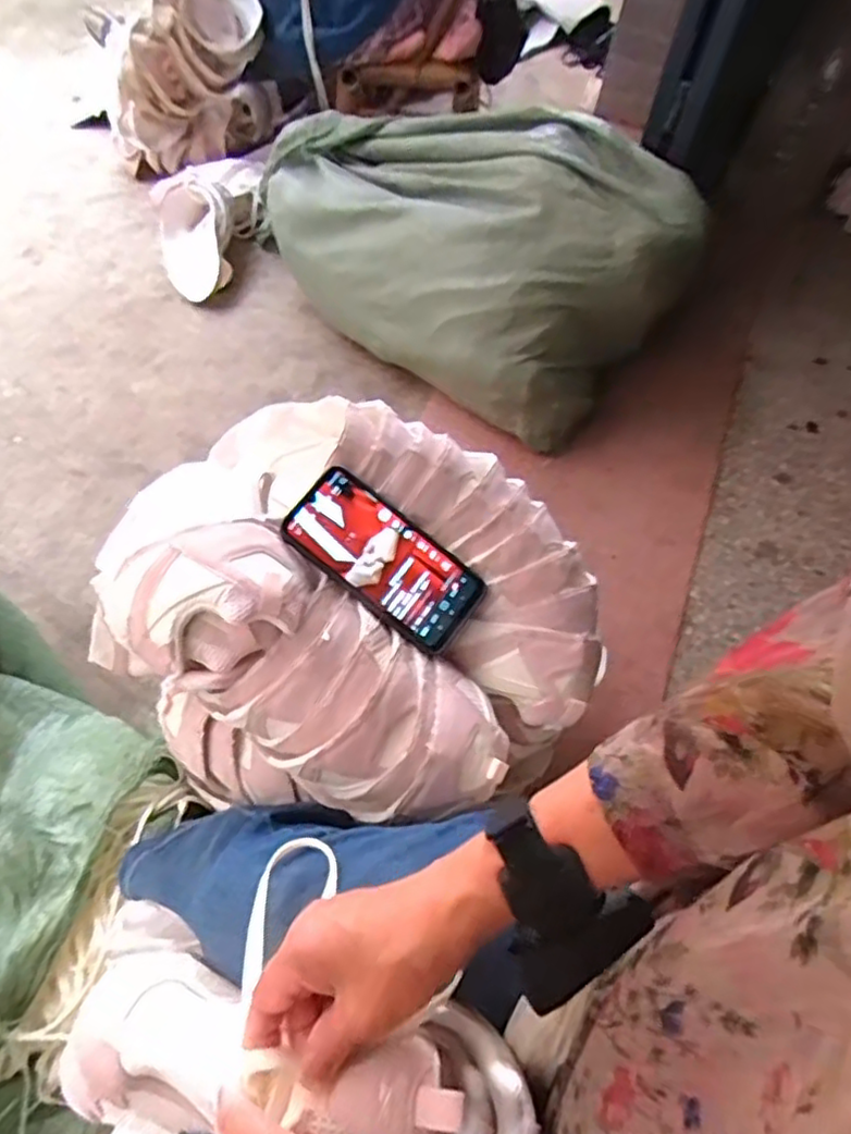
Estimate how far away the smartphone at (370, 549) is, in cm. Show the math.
Edges: (304, 495), (465, 624)
True size parallel to the image plane ≈ 16.8 cm
Size in the image = √((465 - 304)² + (624 - 495)²) = 206 px
Focal length ≈ 710 px
Distance from the camera = focal length × true size / size in the image = 710 × 16.8 / 206 = 57.9 cm
